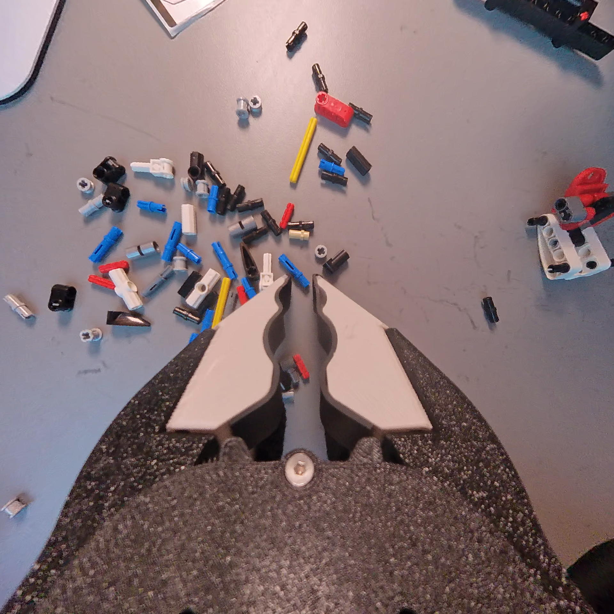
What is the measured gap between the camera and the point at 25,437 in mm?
152

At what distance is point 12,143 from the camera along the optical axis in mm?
148

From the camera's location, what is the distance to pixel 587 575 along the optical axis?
162 millimetres

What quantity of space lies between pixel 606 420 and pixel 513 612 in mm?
214

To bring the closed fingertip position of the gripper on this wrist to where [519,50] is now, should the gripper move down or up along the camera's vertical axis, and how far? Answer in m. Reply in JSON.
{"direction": "up", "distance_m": 0.146}

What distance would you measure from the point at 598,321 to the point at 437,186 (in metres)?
0.136

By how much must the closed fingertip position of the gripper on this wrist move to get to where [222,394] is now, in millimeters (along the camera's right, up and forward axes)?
(-24, -39, -81)

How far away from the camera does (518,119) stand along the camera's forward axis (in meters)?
0.162

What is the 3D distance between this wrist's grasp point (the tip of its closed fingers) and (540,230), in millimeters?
152

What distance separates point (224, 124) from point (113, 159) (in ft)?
0.218

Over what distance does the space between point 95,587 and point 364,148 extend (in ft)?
0.641

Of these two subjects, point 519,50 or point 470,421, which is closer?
point 470,421

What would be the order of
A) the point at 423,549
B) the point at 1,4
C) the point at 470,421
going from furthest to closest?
the point at 1,4
the point at 470,421
the point at 423,549

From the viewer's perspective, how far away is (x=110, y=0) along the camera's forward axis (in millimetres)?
148

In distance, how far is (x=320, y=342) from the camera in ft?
0.516

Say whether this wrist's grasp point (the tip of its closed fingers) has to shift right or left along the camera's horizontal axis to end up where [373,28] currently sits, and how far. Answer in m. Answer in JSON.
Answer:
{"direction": "right", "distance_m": 0.041}

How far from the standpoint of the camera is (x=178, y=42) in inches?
5.95

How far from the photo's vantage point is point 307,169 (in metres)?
0.157

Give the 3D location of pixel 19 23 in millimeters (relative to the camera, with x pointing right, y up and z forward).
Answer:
(-159, 157, 143)

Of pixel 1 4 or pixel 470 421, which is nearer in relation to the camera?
pixel 470 421

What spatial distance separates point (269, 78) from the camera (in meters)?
0.154

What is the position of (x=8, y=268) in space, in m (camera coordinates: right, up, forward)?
(-0.173, 0.022, 0.149)

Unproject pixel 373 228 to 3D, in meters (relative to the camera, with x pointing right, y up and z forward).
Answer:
(0.041, 0.049, 0.160)

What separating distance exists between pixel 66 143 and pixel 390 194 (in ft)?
0.634

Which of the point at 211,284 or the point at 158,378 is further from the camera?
the point at 211,284

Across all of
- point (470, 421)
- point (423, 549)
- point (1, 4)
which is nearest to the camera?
point (423, 549)

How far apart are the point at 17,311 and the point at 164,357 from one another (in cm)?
8.3
